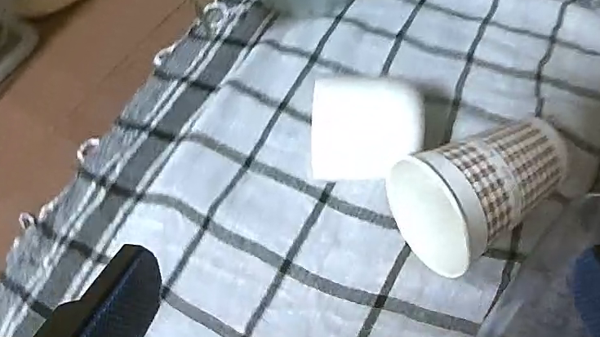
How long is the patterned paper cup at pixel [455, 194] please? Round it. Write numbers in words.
four inches
